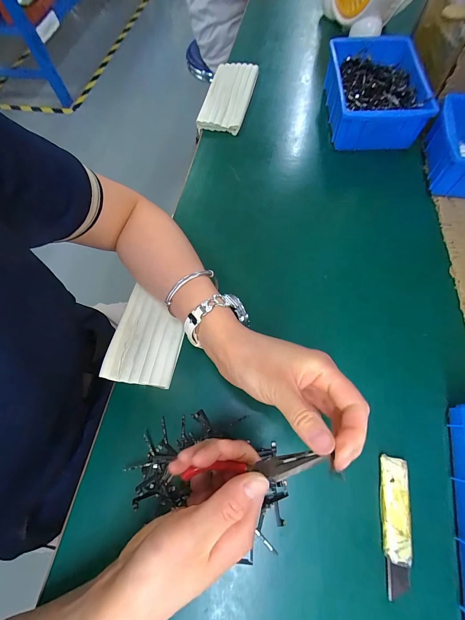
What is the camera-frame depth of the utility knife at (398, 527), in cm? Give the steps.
Opposite edges: (392, 456), (398, 598)
True size across the view ≈ 13.0 cm
Apparent size = √((398 - 392)² + (598 - 456)²) = 142 px
Focal length ≈ 270 px
Distance = focal length × true size / apparent size = 270 × 13.0 / 142 = 24.7 cm
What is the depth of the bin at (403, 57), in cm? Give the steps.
Opposite edges: (325, 104), (438, 104)
True size across the view ≈ 18.1 cm
Apparent size = 438 - 325 = 113 px
Distance = focal length × true size / apparent size = 270 × 18.1 / 113 = 43.2 cm
